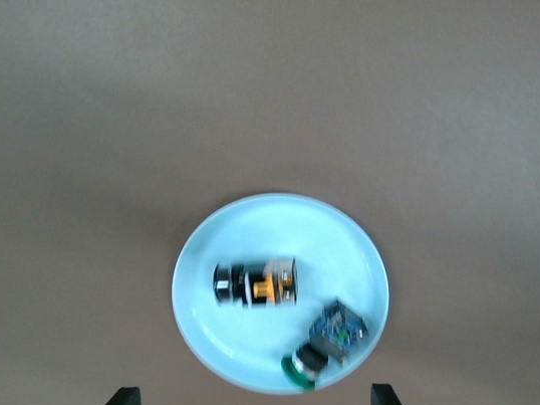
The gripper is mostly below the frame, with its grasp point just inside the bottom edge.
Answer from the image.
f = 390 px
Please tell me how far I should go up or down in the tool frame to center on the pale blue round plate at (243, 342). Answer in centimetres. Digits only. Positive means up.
-4.5
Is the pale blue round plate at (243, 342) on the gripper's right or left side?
left
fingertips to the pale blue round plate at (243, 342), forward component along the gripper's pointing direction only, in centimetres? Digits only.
19.7
